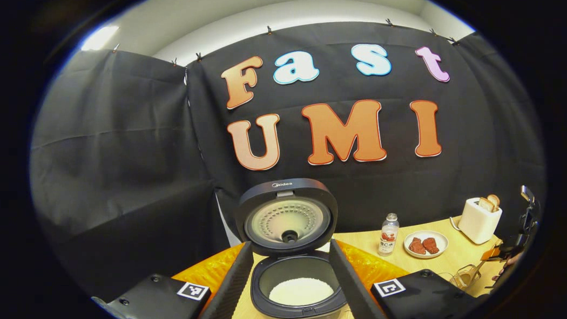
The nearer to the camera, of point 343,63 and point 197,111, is point 343,63.
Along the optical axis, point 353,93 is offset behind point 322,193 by 33.3 cm.
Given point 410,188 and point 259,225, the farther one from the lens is point 410,188.
